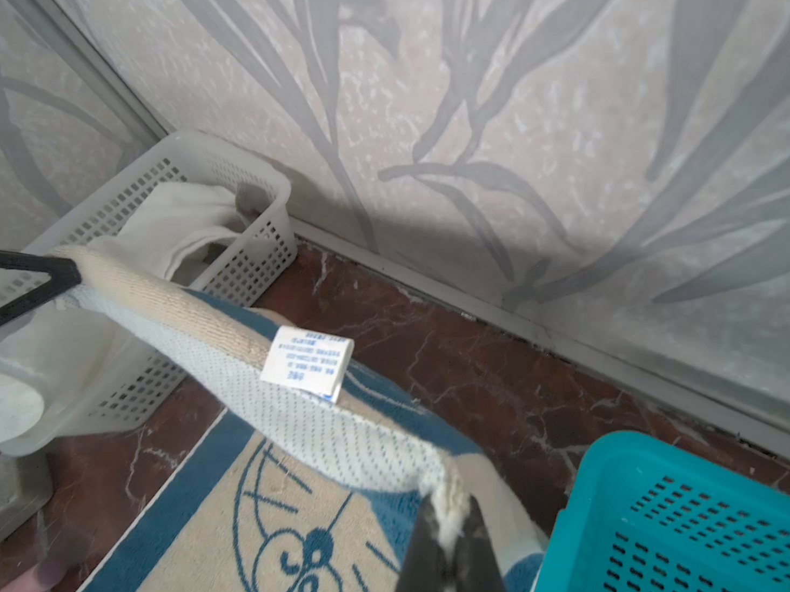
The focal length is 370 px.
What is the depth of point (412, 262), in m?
0.48
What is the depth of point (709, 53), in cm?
16.4
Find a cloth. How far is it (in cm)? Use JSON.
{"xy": [38, 369], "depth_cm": 28.1}
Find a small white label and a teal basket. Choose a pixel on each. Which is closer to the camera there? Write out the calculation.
Small white label: at (308, 357), depth ≈ 13.8 cm
Teal basket: at (679, 544), depth ≈ 28.8 cm
Comparison: 13.8 < 28.8
Closer: small white label
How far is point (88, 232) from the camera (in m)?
0.48
